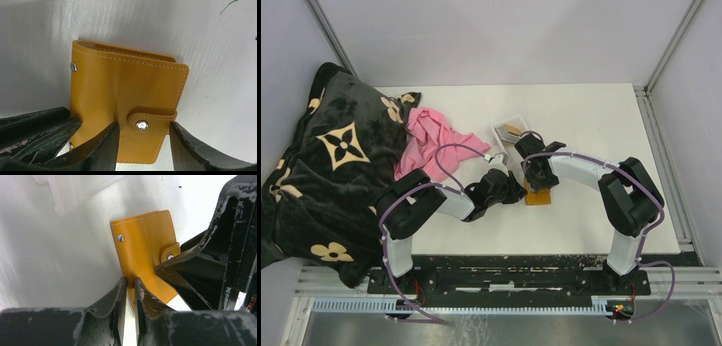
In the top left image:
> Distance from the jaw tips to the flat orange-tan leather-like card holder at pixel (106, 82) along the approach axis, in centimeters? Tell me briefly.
1.2 centimetres from the fingertips.
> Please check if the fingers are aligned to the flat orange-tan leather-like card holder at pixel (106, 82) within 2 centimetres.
No
